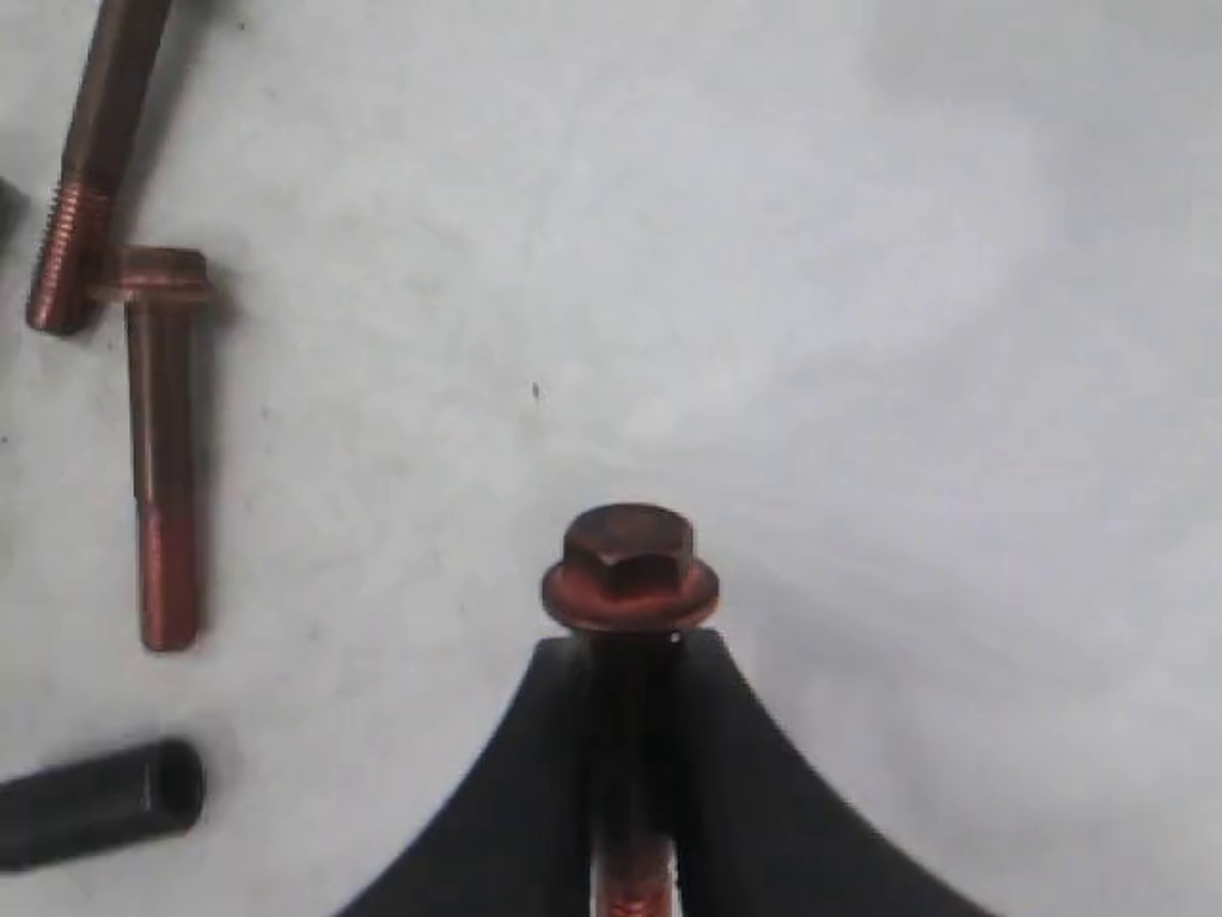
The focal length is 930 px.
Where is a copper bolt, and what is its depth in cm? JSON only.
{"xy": [159, 285], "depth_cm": 17.6}
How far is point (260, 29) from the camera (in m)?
0.18
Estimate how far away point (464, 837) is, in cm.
7.6
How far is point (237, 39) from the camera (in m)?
0.18
